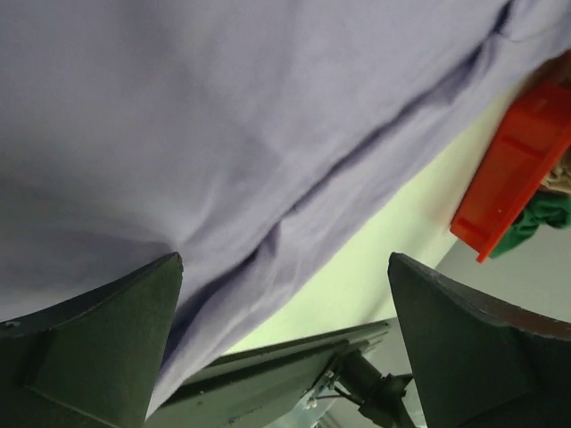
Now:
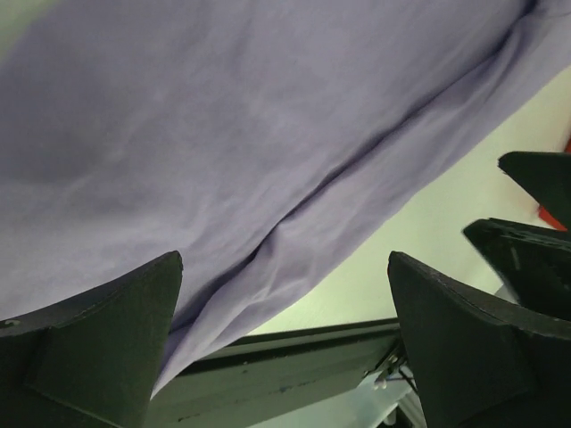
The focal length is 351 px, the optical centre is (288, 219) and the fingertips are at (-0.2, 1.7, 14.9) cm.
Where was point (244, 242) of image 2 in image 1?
[248, 238]
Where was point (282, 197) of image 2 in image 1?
[291, 185]
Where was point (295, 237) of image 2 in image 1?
[289, 235]
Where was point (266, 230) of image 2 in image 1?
[269, 225]
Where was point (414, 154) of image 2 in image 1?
[401, 153]
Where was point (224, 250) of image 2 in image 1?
[226, 247]
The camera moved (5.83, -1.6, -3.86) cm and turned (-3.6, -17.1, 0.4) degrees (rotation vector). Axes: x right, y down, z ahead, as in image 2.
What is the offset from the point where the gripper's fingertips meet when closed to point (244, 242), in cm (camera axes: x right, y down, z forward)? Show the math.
In image 1: (248, 238)
Lens distortion: small
Without the rotation = (248, 238) rotated by (3.6, 17.1, -0.4) degrees = (354, 216)
Disparity in x = 354 - 244 = 110 px
Pixels from centre = 354 - 288 = 66 px
Depth = (focal length * move right - pixels from centre * move ahead) / disparity = (351 * 5.83 - 66 * (-3.86)) / 110 = (2046.33 - (-254.76)) / 110 = 2301.09 / 110 = 20.9 cm
Right of the camera = (x - centre x) * depth / focal length = (244 - 288) * 20.9 / 351 = -2.6 cm
Down from the camera = (y - centre y) * depth / focal length = (242 - 219) * 20.9 / 351 = 1.4 cm
Offset = (right, down, depth) - fingertips = (-2.6, 1.4, 20.9) - (-0.2, 1.7, 14.9) = (-2.4, -0.3, 6.0) cm
Is that point where the fingertips would close? no
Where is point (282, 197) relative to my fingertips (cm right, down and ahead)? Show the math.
In image 1: (291, 185)
Lens distortion: small
Without the rotation = (291, 185) rotated by (3.6, 17.1, -0.4) degrees = (399, 160)
Disparity in x = 399 - 282 = 117 px
Pixels from centre = 399 - 288 = 111 px
Depth = (focal length * move right - pixels from centre * move ahead) / disparity = (351 * 5.83 - 111 * (-3.86)) / 117 = (2046.33 - (-428.46)) / 117 = 2474.79 / 117 = 21.2 cm
Right of the camera = (x - centre x) * depth / focal length = (282 - 288) * 21.2 / 351 = -0.4 cm
Down from the camera = (y - centre y) * depth / focal length = (197 - 219) * 21.2 / 351 = -1.3 cm
Offset = (right, down, depth) - fingertips = (-0.4, -1.3, 21.2) - (-0.2, 1.7, 14.9) = (-0.2, -3.0, 6.3) cm
Is that point where the fingertips would close? no
